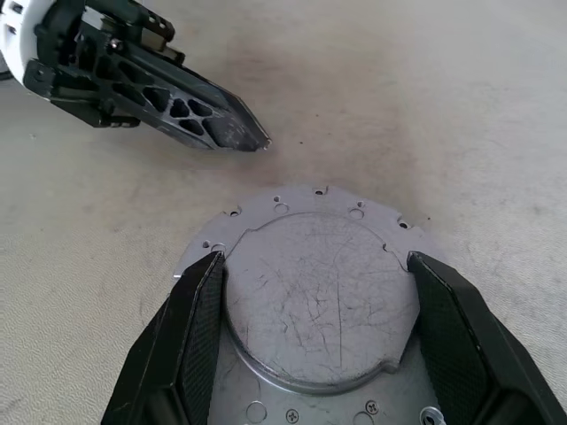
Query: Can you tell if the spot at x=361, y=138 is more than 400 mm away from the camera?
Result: nope
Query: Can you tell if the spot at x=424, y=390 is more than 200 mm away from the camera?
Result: nope
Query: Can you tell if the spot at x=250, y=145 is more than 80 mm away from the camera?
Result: yep
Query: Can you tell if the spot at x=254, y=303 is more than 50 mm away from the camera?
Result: yep
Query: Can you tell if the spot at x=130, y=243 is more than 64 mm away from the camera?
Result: yep
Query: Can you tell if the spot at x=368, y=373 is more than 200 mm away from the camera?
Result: nope
